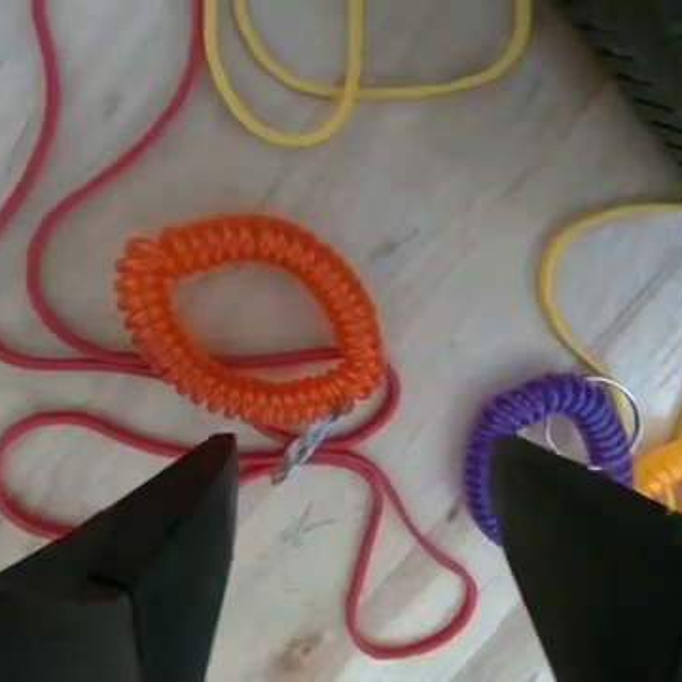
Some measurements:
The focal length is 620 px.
Imagine wiping the image blank with a sideways stroke beginning at the left border. Does the purple coil at column 557, row 394 vanish ahead of the centre point?
a. no
b. yes
Answer: a
If the camera turned away from the orange coil at column 220, row 239 by mistake, from which edge of the view would the orange coil at column 220, row 239 leave, right or left?
a. right
b. left
Answer: b
If you cut out the orange coil at column 220, row 239 and the purple coil at column 557, row 394 and pasted them in a row reversing their left-to-right order, which would be leftmost, the orange coil at column 220, row 239 or the purple coil at column 557, row 394?
a. the orange coil
b. the purple coil
Answer: b
If a horizontal line swept up the image from its bottom edge, which would it touch first, the purple coil at column 557, row 394 or the orange coil at column 220, row 239?
a. the orange coil
b. the purple coil
Answer: b
Cropping slivers off the image's upper edge, which object is lost sooner, the purple coil at column 557, row 394 or the orange coil at column 220, row 239?
a. the orange coil
b. the purple coil
Answer: a
